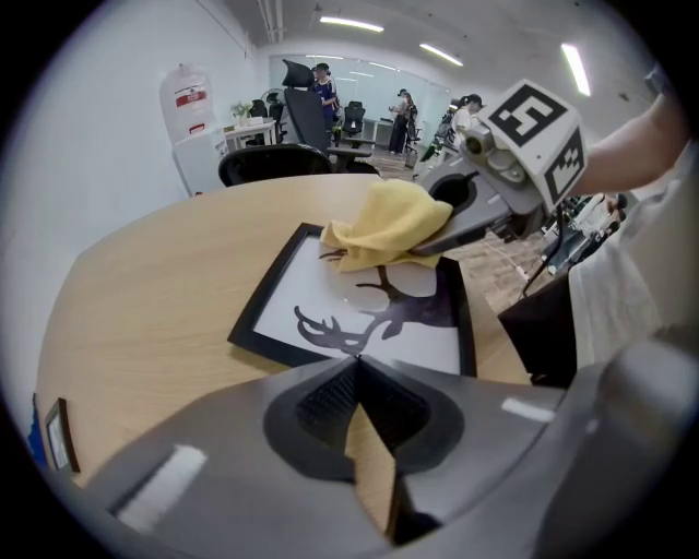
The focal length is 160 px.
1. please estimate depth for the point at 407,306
0.145 metres.
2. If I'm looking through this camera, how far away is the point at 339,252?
0.174 metres.
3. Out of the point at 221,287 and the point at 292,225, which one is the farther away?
The point at 292,225.
